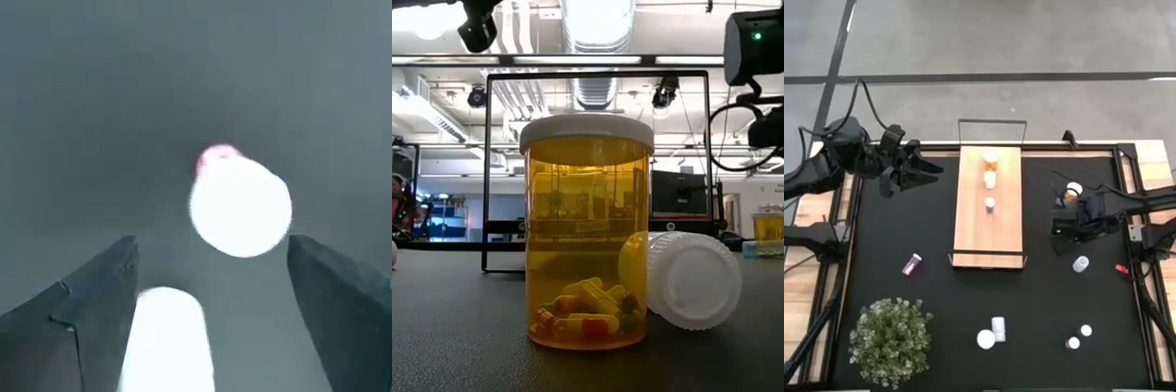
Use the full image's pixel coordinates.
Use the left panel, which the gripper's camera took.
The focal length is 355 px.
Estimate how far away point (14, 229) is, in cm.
16.2
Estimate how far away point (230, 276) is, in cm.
17.6
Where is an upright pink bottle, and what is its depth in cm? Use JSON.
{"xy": [240, 207], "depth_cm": 8.4}
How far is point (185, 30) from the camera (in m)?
0.142
